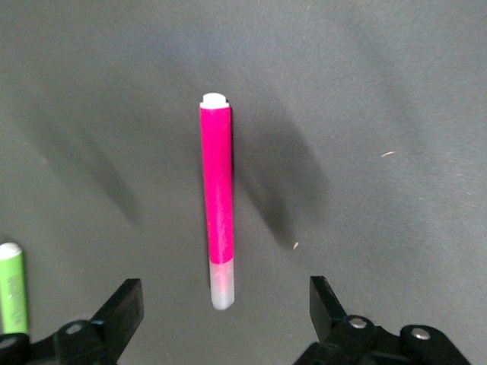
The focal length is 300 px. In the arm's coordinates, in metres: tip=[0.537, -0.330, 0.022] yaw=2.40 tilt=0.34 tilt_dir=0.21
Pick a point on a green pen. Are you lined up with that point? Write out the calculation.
Green pen: pixel (12, 279)
Spot straight below the gripper: (235, 274)
Gap right in the image ≈ -0.177 m
Gap up in the image ≈ -0.028 m
Image right, in the arm's axes = (cos(yaw), sin(yaw)) = (cos(2.40), sin(2.40)) = (-0.737, 0.675)
Image up, in the arm's axes = (-sin(yaw), cos(yaw)) = (-0.675, -0.737)
Move = gap right * image right + gap up * image up = -0.177 * (-0.737, 0.675) + (-0.028) * (-0.675, -0.737) = (0.149, -0.099) m
Target = tip + move = (0.537, -0.330) + (0.149, -0.099) = (0.686, -0.429) m
Length of the move = sqrt(0.149^2 + (-0.099)^2) = 0.179 m
Lined up (within 0.02 m)? 0.179 >= 0.02, so no
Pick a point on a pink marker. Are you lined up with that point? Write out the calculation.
Pink marker: pixel (215, 121)
Spot straight below the gripper: (235, 274)
Gap right in the image ≈ -0.006 m
Gap up in the image ≈ 0.095 m
Image right, in the arm's axes = (cos(yaw), sin(yaw)) = (cos(2.40), sin(2.40)) = (-0.737, 0.675)
Image up, in the arm's axes = (-sin(yaw), cos(yaw)) = (-0.675, -0.737)
Move = gap right * image right + gap up * image up = -0.006 * (-0.737, 0.675) + 0.095 * (-0.675, -0.737) = (-0.060, -0.074) m
Target = tip + move = (0.537, -0.330) + (-0.060, -0.074) = (0.477, -0.404) m
Length of the move = sqrt((-0.060)^2 + (-0.074)^2) = 0.095 m
Lined up (within 0.02 m)? 0.095 >= 0.02, so no
